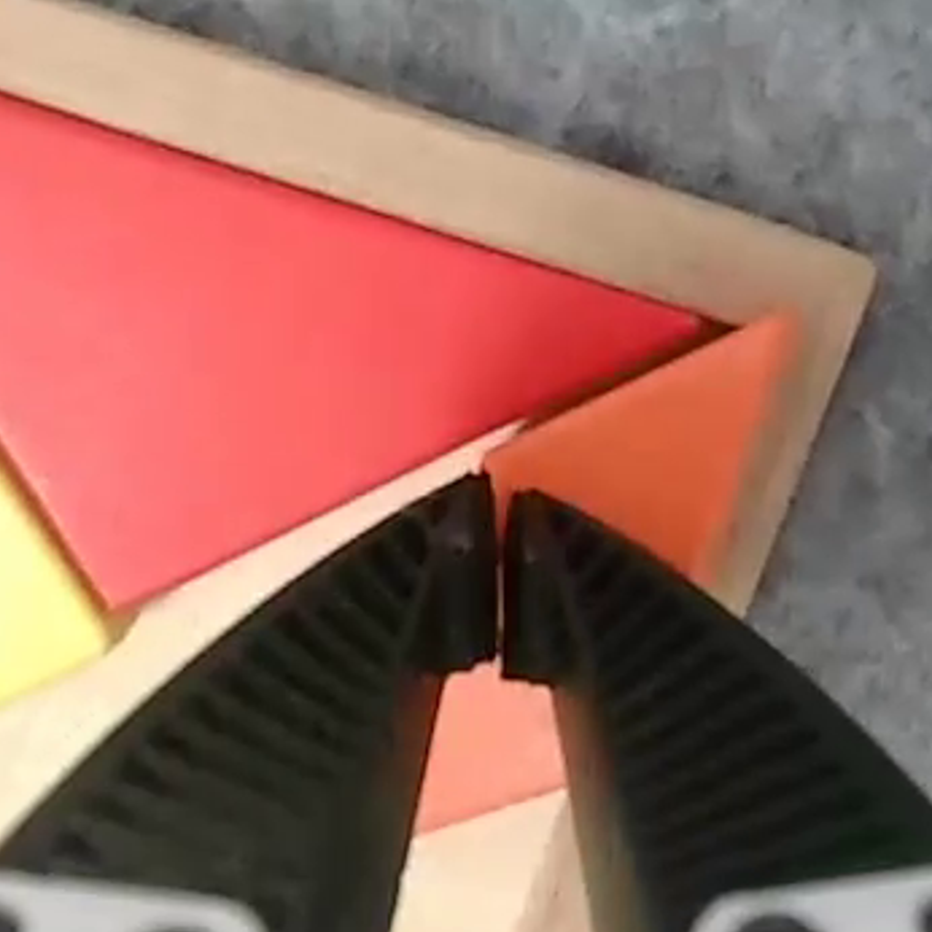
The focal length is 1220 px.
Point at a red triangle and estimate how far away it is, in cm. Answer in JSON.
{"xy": [203, 351], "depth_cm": 12.2}
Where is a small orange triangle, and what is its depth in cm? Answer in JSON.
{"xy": [653, 456], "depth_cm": 12.0}
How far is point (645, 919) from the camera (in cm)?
7.8
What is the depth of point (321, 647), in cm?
10.0
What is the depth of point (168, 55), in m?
0.116
